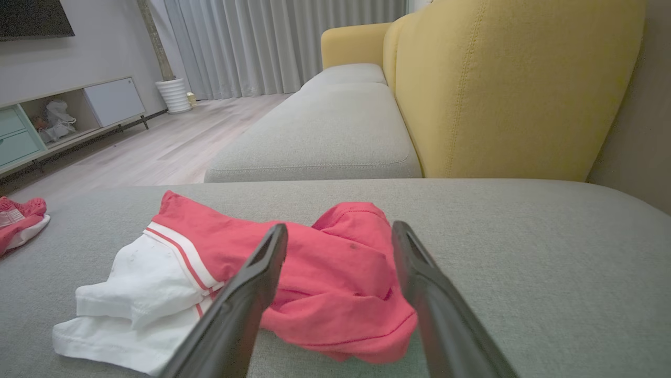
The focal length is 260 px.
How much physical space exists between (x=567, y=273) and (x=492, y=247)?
6.8 centimetres

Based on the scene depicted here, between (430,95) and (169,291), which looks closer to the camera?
(169,291)

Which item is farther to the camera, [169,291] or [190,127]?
[190,127]

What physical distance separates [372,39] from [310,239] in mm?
2838

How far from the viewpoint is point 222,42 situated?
11.301 ft

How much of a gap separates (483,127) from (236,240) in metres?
0.475

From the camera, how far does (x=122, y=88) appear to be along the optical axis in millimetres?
2277

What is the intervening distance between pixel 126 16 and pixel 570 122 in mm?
3982

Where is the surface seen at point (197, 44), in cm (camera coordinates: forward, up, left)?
(349.1, 228.6, 192.3)

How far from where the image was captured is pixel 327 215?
0.875 feet

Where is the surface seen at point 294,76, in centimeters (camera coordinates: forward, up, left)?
(359.9, 187.4, 58.7)

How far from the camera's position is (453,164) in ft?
1.768

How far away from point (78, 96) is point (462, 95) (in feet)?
9.411

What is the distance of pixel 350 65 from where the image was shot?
2482mm

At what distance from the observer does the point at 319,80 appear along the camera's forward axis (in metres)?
1.777

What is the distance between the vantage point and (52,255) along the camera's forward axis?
334 millimetres

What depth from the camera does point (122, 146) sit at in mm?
2184

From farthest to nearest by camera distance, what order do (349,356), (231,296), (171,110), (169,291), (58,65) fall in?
(171,110)
(58,65)
(169,291)
(349,356)
(231,296)

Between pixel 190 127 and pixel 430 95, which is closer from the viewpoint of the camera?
pixel 430 95

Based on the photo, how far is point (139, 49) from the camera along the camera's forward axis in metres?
2.829

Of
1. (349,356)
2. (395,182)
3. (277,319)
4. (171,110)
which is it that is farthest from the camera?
(171,110)

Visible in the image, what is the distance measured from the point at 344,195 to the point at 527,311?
0.262 metres

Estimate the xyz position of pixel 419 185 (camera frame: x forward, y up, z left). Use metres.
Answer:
(0.415, 0.039, -0.134)
